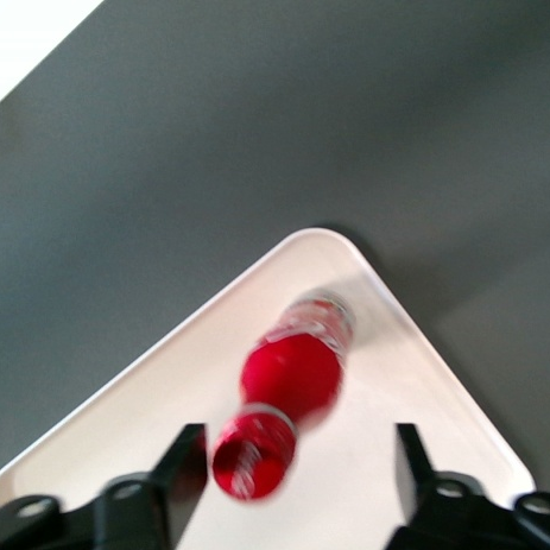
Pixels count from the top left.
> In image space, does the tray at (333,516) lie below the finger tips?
yes
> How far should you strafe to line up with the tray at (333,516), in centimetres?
1.6 cm to the right
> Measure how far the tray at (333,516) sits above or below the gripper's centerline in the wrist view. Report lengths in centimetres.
14.9 cm down
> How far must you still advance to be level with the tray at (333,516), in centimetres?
18.0 cm
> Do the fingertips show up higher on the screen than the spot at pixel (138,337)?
no
